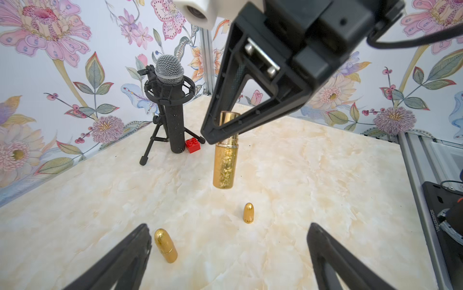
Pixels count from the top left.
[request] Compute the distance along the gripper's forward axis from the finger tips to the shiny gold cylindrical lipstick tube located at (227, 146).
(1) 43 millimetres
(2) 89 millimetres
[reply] (1) 43 millimetres
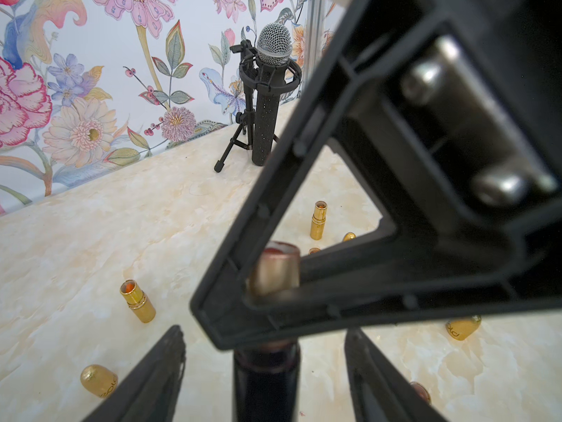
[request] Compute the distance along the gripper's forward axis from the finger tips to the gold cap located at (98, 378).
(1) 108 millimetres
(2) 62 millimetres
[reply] (2) 62 millimetres
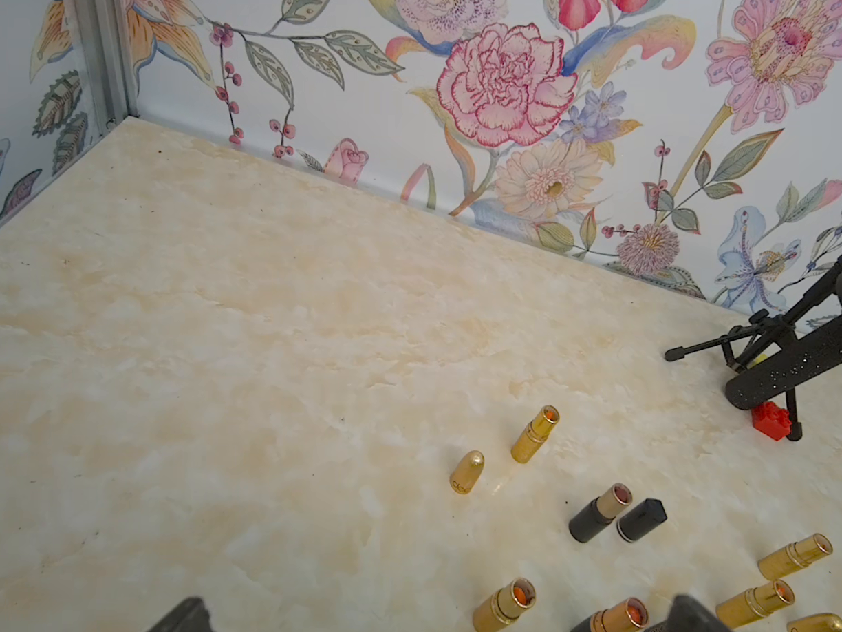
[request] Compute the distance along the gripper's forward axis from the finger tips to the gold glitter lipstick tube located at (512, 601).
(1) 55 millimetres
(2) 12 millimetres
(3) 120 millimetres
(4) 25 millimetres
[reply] (3) 120 millimetres
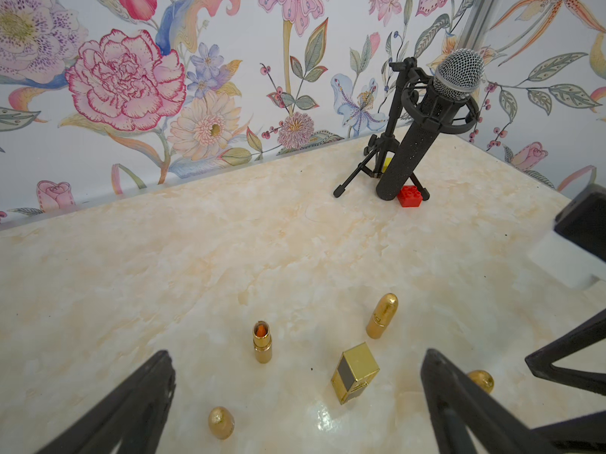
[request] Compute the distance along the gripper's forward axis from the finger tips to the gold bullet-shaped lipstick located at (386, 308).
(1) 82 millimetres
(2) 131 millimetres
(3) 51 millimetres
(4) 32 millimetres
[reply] (2) 131 millimetres
